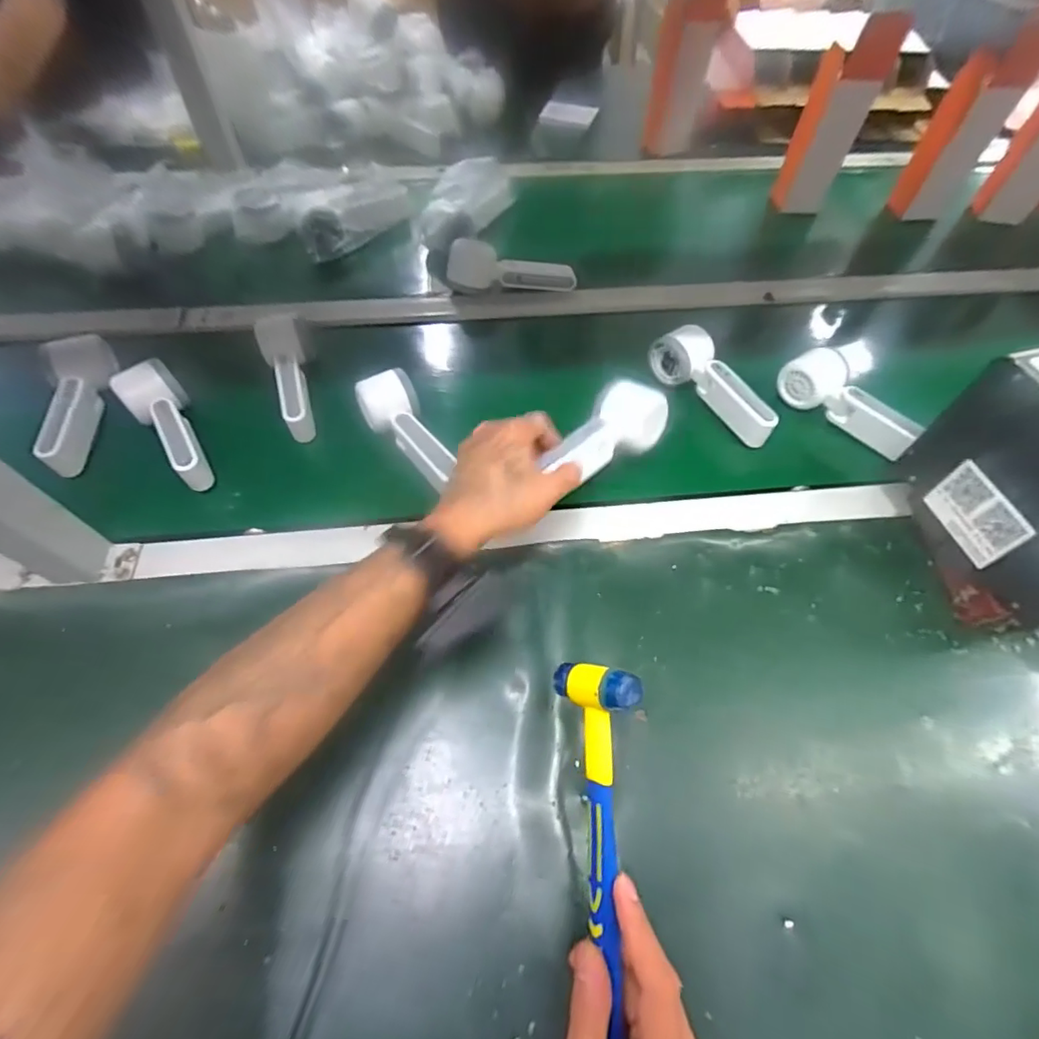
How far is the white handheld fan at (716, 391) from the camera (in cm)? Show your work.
Opposite edges: (658, 338), (776, 426)
True span ≈ 16.4 cm
Span in the image = √((776 - 658)² + (426 - 338)²) = 147 px
Focal length ≈ 540 px
Depth = focal length · true span / span in the image = 540 · 16.4 / 147 = 60.2 cm
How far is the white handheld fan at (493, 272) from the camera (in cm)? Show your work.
Opposite edges: (446, 265), (576, 278)
True span ≈ 17.0 cm
Span in the image = √((576 - 446)² + (278 - 265)²) = 131 px
Depth = focal length · true span / span in the image = 540 · 17.0 / 131 = 70.1 cm
